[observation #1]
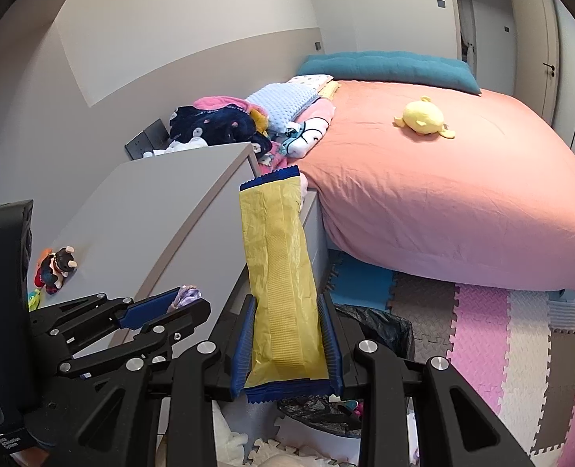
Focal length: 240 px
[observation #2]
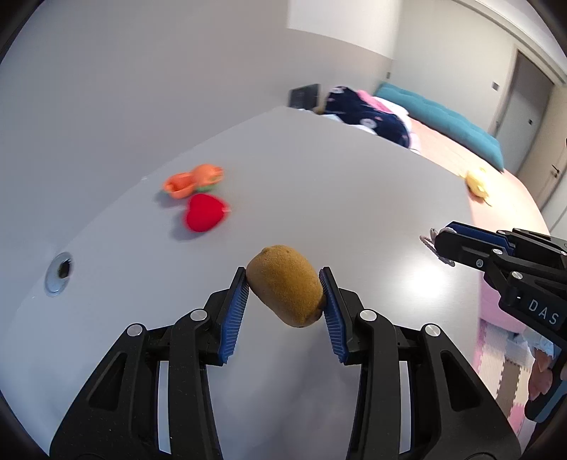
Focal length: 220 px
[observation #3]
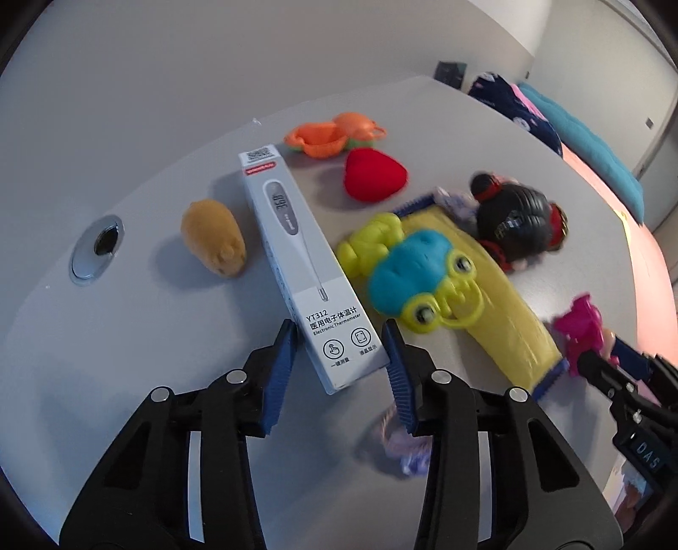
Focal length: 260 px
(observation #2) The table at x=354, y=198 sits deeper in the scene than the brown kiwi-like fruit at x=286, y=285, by 18.7 cm.
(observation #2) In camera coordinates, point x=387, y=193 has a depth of 29.3 cm.
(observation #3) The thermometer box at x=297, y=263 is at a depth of 11.7 cm.
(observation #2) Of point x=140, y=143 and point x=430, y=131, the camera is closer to point x=140, y=143.
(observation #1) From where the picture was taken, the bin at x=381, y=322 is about 62.8 cm away.
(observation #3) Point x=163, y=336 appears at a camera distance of 11.6 cm.
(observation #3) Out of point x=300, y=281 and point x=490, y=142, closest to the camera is point x=300, y=281.
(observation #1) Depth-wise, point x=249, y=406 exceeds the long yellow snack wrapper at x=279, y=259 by 59.6 cm.
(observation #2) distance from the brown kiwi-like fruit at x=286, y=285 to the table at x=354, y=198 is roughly 21.8 cm
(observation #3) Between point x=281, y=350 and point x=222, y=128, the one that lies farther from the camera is point x=222, y=128.
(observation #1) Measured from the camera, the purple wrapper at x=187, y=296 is 15.6 cm away.
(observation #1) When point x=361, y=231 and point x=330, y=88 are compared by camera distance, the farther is point x=330, y=88.
